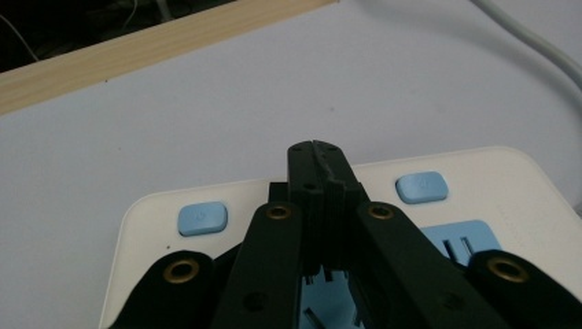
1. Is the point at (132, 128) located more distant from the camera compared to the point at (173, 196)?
Yes.
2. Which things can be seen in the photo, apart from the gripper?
A power strip, a cable and a table.
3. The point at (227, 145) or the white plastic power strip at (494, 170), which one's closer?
In this photo, of the white plastic power strip at (494, 170) and the point at (227, 145), the one closer to the camera is the white plastic power strip at (494, 170).
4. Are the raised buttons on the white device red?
No, the raised buttons are light blue.
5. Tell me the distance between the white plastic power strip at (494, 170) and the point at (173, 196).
Between the white plastic power strip at (494, 170) and the point at (173, 196), the distance is 128 mm.
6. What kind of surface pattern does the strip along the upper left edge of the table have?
It has a light wood-grain pattern.
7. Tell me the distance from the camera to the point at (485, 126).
In this image, the depth of the point at (485, 126) is roughly 168 mm.
